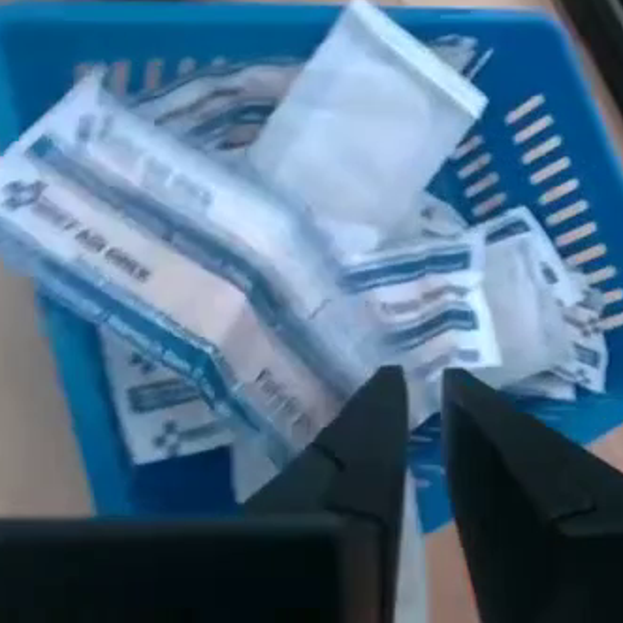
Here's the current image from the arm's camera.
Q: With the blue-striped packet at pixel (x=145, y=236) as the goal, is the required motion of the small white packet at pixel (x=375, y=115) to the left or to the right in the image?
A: left
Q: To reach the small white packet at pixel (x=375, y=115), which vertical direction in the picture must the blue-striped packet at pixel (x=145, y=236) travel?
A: up
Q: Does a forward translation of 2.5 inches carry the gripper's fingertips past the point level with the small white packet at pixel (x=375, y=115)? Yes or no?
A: yes
